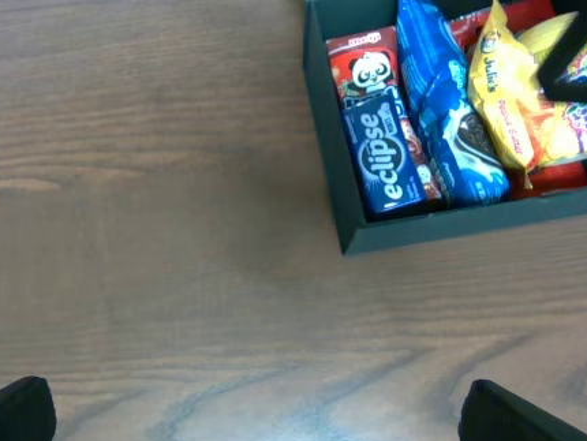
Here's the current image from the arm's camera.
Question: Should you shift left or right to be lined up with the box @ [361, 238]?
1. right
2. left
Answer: 1

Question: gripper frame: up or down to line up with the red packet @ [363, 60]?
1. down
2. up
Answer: 2

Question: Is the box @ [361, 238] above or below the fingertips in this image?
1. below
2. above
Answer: 2

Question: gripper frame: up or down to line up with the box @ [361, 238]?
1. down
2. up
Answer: 1

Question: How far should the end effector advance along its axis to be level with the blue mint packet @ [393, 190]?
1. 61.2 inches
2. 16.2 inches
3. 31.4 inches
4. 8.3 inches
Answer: 4

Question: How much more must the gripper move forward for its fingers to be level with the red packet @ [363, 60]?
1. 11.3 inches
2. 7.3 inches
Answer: 1

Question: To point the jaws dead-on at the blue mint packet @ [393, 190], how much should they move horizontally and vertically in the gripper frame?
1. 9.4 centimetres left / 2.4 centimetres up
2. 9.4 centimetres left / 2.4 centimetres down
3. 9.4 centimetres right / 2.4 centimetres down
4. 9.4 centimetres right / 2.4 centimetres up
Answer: 3

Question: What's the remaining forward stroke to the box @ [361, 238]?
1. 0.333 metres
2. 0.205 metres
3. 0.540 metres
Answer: 2

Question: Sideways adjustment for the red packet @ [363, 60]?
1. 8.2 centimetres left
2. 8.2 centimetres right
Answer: 2

